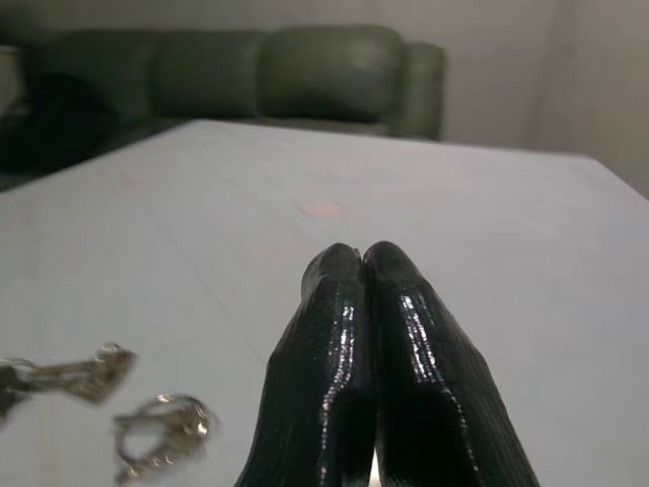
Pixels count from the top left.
The image puts the spot at pixel (249, 284) at a depth of 12.7 in.
From the lens, the keys @ (60, 372) are about 9.1 in away.
The camera sees the spot at pixel (521, 338) at a depth of 10.6 in.
A straight line from the keys @ (60, 372) to the spot at pixel (521, 338) would be 11.2 in long.
In the comparison between the spot at pixel (194, 356) and the spot at pixel (205, 440), the closer to the camera is the spot at pixel (205, 440).
